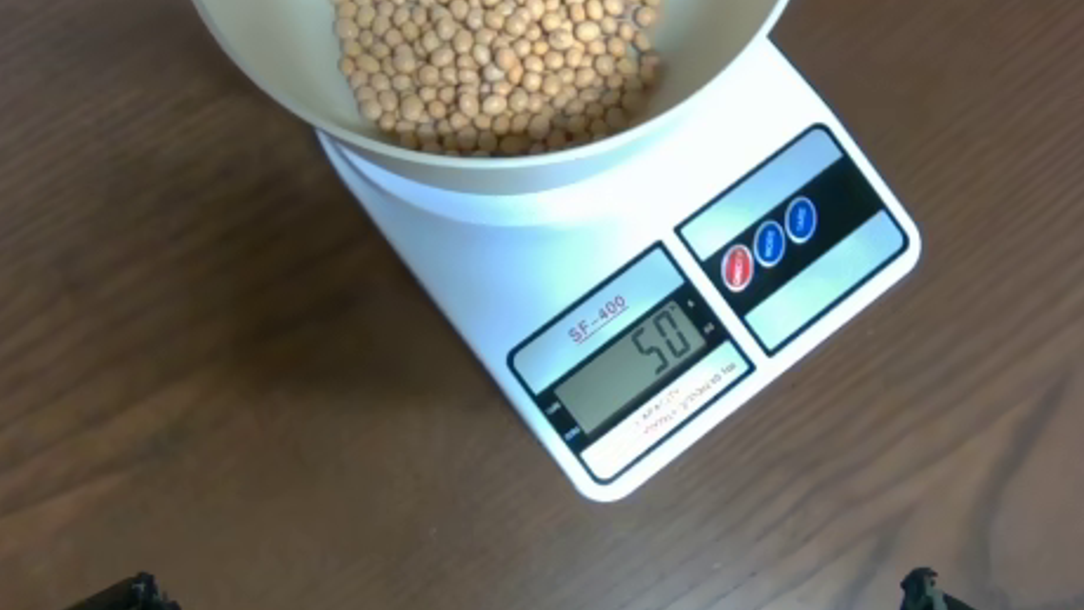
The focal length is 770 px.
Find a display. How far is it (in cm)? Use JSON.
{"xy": [661, 342], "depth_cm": 25.9}
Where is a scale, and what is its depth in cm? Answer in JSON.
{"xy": [656, 281], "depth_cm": 26.0}
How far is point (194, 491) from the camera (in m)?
0.26
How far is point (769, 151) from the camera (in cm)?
26.7
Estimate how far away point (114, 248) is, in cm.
27.8
